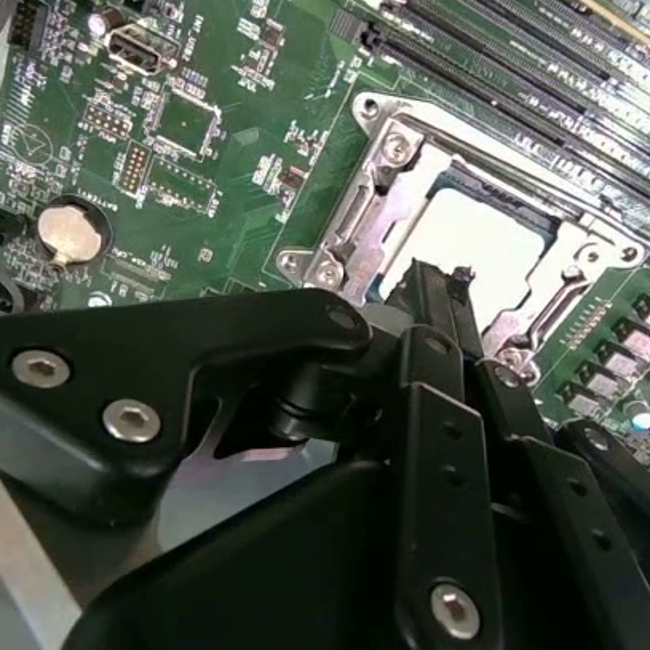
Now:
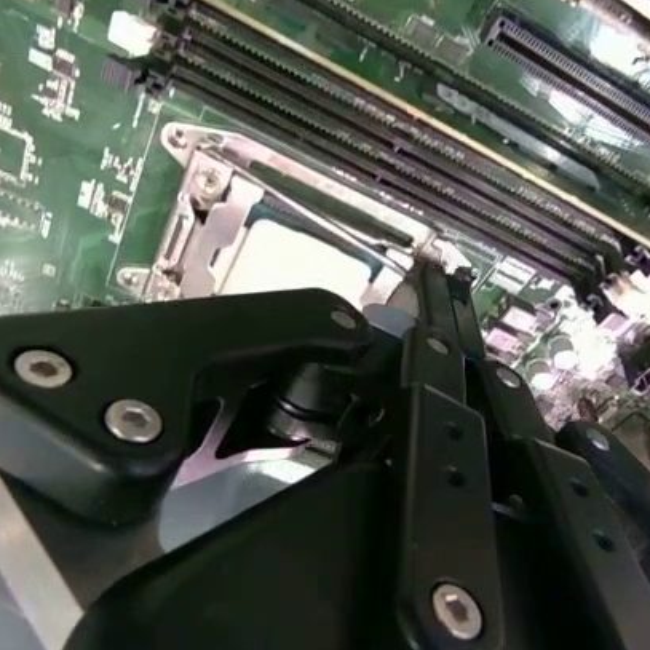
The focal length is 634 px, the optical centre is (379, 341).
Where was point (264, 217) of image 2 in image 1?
[447, 187]
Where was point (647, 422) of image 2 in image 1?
out of view
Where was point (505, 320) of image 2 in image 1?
out of view
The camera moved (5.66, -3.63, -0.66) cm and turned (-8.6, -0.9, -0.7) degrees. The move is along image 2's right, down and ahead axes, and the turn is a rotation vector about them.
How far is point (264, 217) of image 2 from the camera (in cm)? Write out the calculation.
Match in image 1: (447, 187)
Lens distortion: small
With the camera's turn undone = (447, 187) rotated by (8.6, 0.9, 0.7) degrees = (463, 82)
Shift in x = 463 - 264 = 199 px
Pixels from centre = 463 - 379 = 84 px
Depth = (focal length * move right - pixels from centre * move ahead) / shift = (634 * 5.66 - 84 * (-0.66)) / 199 = (3588.44 - (-55.44)) / 199 = 3643.88 / 199 = 18.3 cm
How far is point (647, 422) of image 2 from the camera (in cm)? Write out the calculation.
Match in image 1: out of view, so can't triangulate
Estimated depth ~ 23.7 cm
